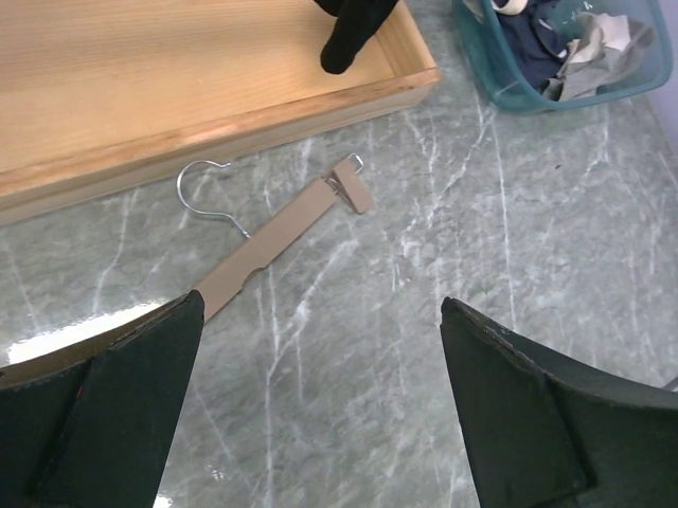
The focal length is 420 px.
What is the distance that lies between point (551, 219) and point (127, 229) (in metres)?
0.497

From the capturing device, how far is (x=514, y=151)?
21.34 inches

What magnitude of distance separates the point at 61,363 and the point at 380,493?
1.194 feet

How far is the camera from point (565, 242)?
0.541 meters

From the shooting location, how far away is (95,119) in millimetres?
349

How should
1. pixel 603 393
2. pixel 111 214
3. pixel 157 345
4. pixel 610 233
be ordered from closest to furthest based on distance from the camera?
1. pixel 603 393
2. pixel 157 345
3. pixel 111 214
4. pixel 610 233

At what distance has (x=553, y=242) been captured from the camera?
532 millimetres

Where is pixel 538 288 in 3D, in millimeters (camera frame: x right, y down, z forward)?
(246, 39, 505)

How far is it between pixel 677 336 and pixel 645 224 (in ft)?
0.545

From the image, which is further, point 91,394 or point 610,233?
point 610,233

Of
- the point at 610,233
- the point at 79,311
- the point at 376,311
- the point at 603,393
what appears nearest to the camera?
the point at 603,393

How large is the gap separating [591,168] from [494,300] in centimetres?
28.8

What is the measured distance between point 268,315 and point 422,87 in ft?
0.942

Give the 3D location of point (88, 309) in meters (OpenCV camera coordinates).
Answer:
(-0.194, 0.041, 0.321)

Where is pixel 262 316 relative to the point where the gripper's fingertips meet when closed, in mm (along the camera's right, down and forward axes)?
(-61, 36, 221)

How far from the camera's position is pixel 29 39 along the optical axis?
0.343 metres

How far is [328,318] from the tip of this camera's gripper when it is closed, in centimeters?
24.9

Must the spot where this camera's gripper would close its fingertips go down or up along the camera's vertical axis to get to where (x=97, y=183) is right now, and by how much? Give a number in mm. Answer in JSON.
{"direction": "up", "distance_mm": 74}

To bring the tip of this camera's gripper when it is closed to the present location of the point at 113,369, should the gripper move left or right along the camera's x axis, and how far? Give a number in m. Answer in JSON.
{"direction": "left", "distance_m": 0.044}

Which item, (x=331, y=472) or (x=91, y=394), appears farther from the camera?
(x=331, y=472)

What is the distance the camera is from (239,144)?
0.370 metres

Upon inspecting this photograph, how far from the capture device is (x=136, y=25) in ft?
1.245

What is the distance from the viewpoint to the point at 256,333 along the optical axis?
36.6 centimetres

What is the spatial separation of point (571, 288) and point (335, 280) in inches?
12.80

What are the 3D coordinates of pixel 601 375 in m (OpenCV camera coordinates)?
(0.052, 0.024, 0.081)

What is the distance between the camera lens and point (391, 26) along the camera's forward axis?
46.0 centimetres
